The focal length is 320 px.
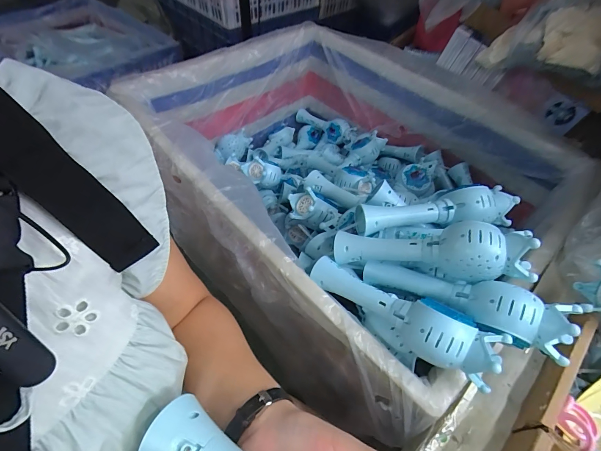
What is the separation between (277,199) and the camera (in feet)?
2.441

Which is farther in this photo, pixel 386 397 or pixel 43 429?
pixel 386 397

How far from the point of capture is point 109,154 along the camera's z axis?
195 mm

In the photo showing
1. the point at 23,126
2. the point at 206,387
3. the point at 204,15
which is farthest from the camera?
the point at 204,15

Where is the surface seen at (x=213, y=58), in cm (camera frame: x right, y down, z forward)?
(-21.6, -41.3, 78.1)

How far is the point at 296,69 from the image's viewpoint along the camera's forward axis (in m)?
0.924

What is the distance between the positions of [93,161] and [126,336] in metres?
0.120

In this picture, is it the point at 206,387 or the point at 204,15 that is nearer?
the point at 206,387

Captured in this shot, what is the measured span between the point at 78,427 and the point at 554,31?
0.847 m

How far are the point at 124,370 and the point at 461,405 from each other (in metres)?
0.346

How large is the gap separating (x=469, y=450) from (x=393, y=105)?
75.2cm

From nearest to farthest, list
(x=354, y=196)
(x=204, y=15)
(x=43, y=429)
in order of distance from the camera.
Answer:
(x=43, y=429)
(x=354, y=196)
(x=204, y=15)

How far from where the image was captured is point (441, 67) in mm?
745

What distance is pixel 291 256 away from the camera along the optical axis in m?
0.438

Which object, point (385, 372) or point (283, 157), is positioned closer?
point (385, 372)

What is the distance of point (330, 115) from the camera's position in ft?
3.393

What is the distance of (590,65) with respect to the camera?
559mm

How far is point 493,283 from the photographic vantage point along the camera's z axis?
0.365 m

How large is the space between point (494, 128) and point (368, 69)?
1.151 ft

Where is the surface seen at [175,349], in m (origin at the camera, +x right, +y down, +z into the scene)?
(-0.106, 0.105, 0.268)

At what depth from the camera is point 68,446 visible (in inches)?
7.66

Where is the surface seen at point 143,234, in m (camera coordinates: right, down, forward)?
(-0.105, 0.006, 0.211)

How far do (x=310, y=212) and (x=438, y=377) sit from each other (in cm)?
30.9
